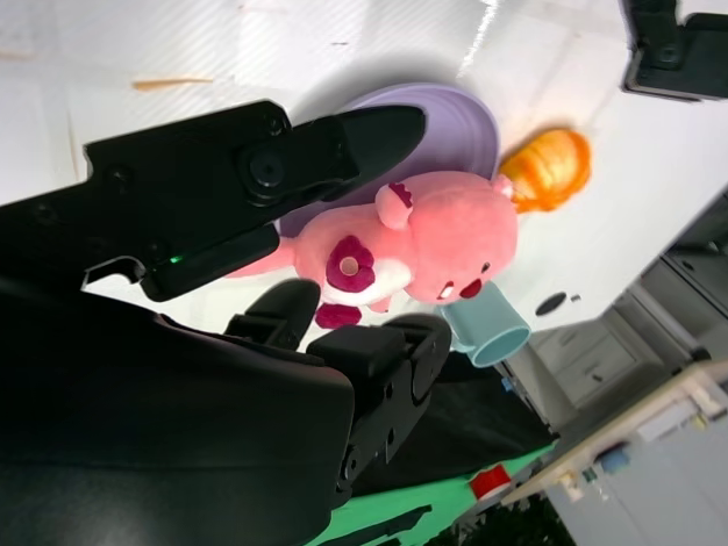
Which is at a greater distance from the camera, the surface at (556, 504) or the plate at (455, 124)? The surface at (556, 504).
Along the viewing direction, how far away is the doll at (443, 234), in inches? About 13.2 inches.
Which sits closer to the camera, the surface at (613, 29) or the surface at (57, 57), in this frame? The surface at (57, 57).
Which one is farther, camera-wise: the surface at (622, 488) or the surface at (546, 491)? The surface at (546, 491).
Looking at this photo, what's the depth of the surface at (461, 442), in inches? About 39.8 inches.
